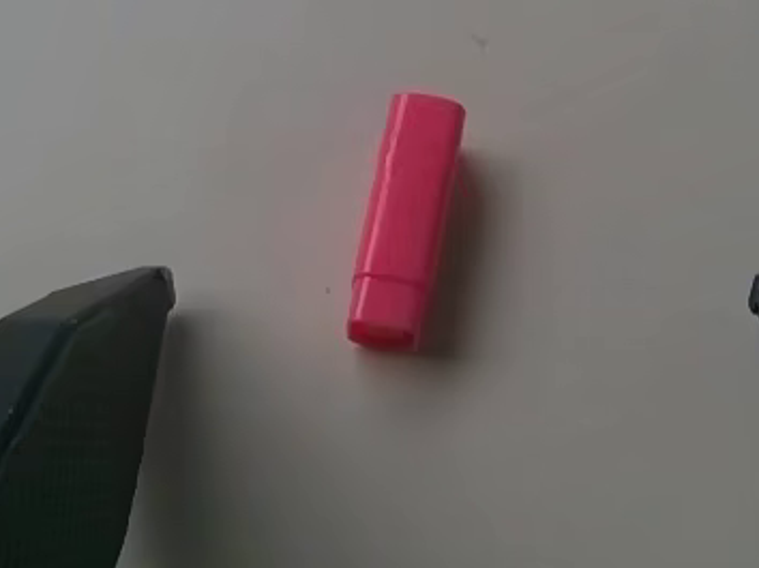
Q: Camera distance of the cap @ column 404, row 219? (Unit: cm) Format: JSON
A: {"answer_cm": 10.0}
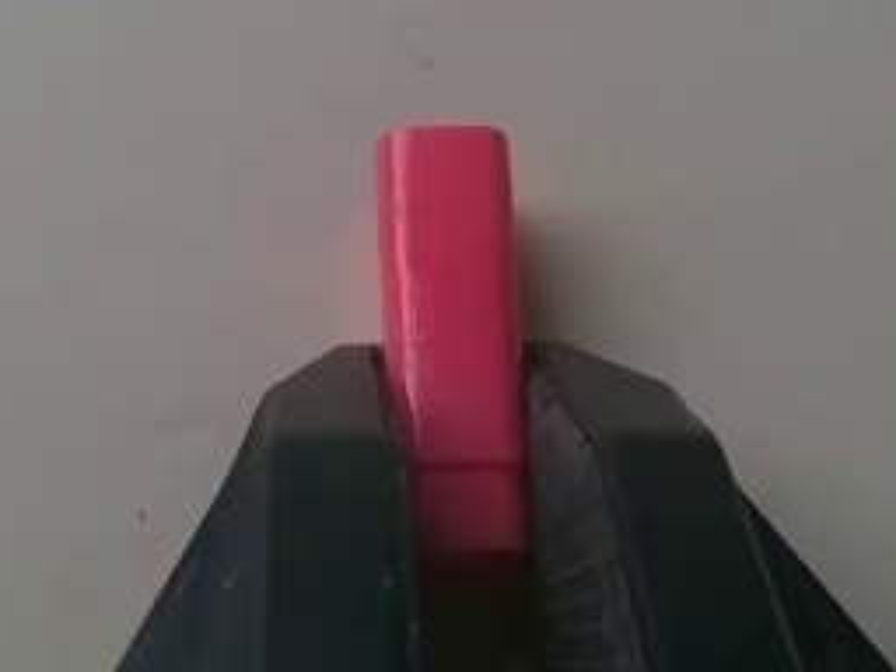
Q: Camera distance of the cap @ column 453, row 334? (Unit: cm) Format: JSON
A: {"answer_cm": 9.5}
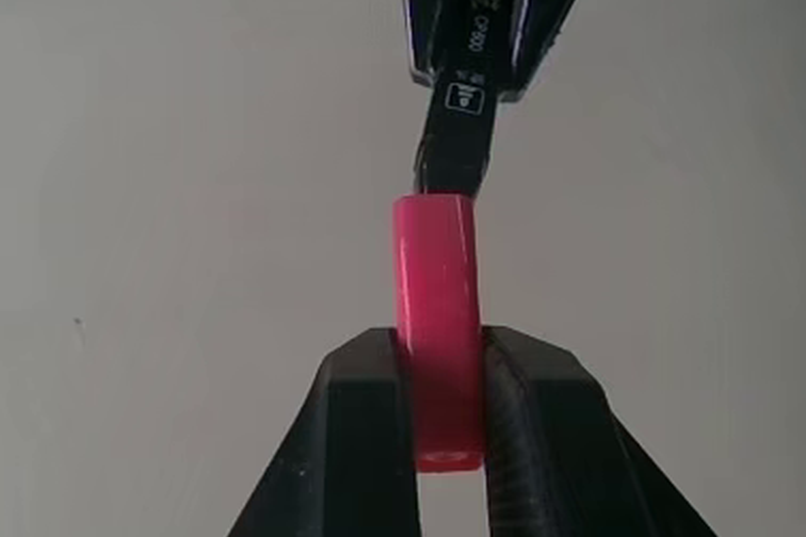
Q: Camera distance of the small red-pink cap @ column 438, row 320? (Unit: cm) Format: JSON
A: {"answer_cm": 9.5}
